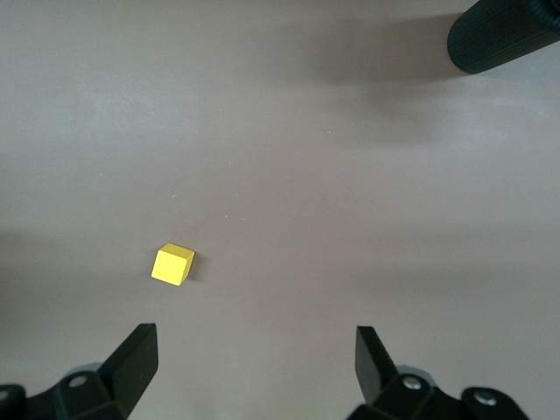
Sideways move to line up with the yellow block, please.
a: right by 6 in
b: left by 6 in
b
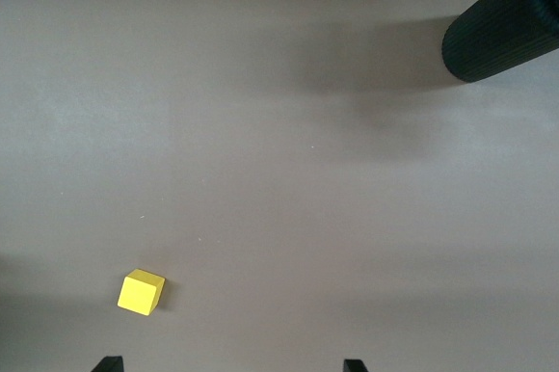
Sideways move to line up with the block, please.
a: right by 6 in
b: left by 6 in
b
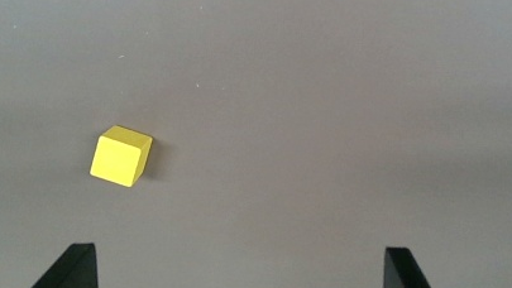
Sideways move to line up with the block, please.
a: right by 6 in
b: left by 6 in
b
